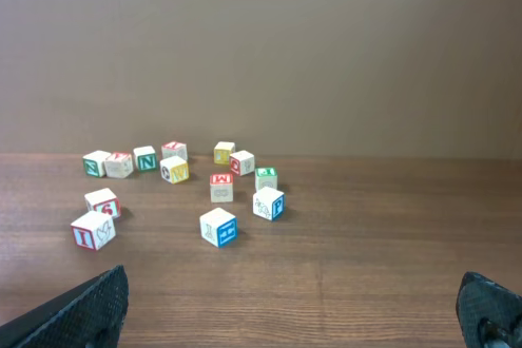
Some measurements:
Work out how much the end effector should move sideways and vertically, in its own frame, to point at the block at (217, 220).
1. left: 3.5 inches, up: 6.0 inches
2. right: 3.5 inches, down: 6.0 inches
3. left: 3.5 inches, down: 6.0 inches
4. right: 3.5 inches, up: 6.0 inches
3. left: 3.5 inches, down: 6.0 inches
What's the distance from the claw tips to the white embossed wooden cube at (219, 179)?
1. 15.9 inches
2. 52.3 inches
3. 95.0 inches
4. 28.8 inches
1. 15.9 inches
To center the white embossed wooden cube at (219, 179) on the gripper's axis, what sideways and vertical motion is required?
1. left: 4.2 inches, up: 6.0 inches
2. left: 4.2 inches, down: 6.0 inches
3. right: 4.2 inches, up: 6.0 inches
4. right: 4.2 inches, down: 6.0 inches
2. left: 4.2 inches, down: 6.0 inches
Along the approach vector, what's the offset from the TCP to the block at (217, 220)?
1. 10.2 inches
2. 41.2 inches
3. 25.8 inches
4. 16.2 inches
1. 10.2 inches
